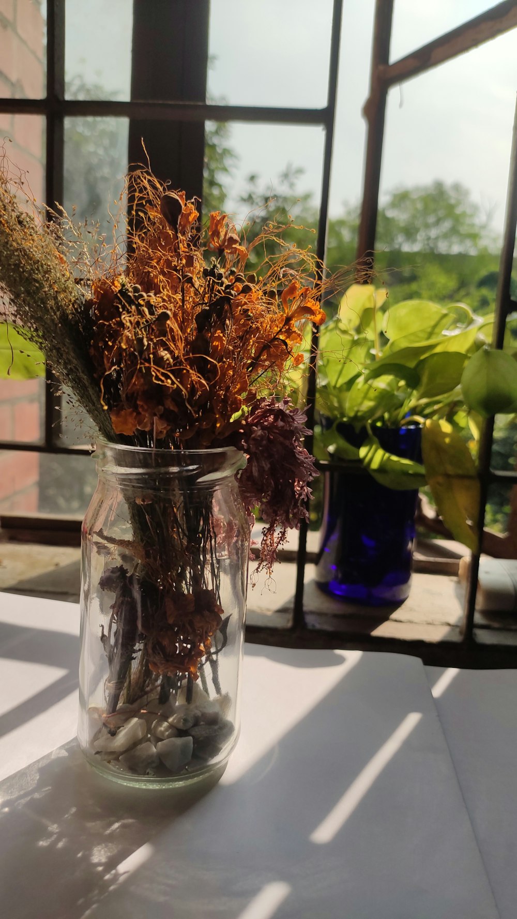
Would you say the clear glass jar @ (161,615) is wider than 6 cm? Yes.
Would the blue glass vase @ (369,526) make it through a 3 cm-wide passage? No.
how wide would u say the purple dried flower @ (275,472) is 3.3 cm.
